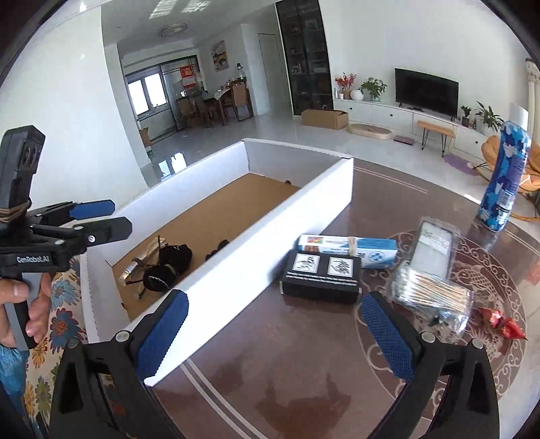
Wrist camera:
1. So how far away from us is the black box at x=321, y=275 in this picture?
26.0 cm
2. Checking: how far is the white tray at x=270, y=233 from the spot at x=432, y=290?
22.8 cm
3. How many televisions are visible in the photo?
There is one television visible.
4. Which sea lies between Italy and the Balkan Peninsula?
The Adriatic Sea
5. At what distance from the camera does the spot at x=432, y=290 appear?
20.2 cm
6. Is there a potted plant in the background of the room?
Yes, there are potted plants in the background.
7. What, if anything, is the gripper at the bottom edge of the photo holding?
The gripper is not holding anything.
